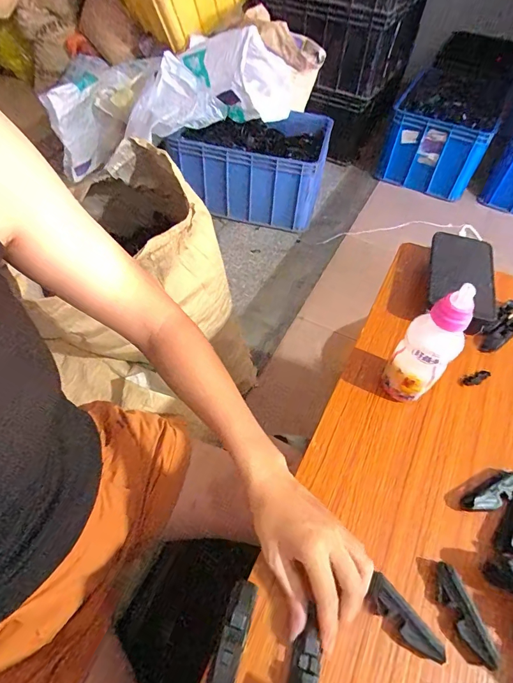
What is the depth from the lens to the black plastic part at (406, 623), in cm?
30.8
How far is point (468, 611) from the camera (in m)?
0.306
